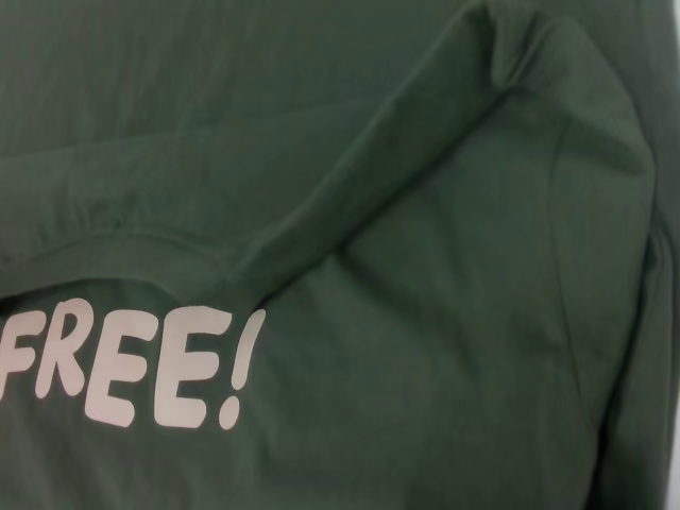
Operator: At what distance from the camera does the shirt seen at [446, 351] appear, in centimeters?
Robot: ~22.8 cm
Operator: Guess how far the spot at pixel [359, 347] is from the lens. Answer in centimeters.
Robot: ~24.4 cm
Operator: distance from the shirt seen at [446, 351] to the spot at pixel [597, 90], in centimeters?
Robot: ~10.3 cm
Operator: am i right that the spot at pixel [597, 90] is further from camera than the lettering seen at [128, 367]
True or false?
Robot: False
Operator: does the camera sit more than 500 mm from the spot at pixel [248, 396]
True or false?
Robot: False
